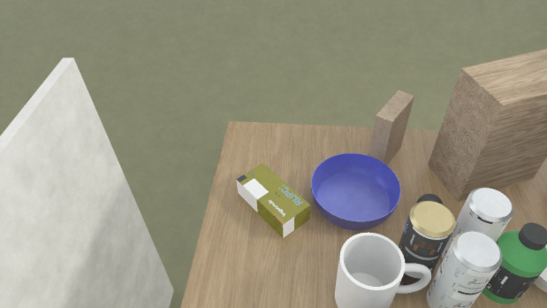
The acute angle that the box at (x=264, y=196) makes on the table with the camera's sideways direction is 50 deg.
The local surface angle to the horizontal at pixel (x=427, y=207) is 0 deg.
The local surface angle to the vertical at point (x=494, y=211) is 90 deg.
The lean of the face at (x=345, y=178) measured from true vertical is 90 deg.
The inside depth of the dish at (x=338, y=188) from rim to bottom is 3.7cm.
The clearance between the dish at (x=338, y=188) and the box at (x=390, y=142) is 0.9cm.
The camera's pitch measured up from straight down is 44 deg.
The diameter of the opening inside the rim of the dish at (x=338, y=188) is 13.7cm.
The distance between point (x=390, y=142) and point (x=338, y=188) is 11.1cm.
